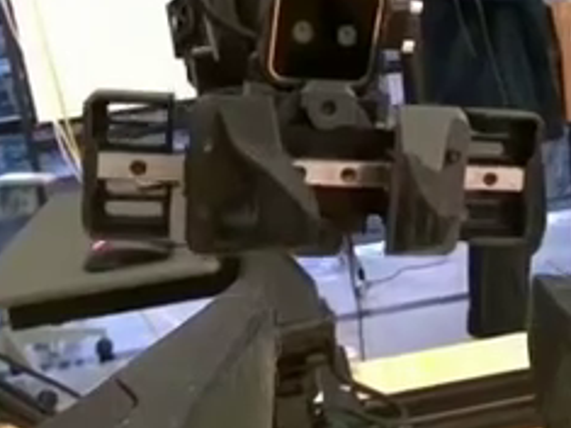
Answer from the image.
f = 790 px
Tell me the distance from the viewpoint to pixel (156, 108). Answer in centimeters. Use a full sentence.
Relative to the camera, pixel (156, 108) sits at a depth of 30.8 cm.
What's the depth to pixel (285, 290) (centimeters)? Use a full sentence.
The camera is separated from pixel (285, 290) by 68.0 cm.
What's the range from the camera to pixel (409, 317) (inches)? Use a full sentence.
From the lens, pixel (409, 317) is about 118.7 in away.
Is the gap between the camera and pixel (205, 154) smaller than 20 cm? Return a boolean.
False
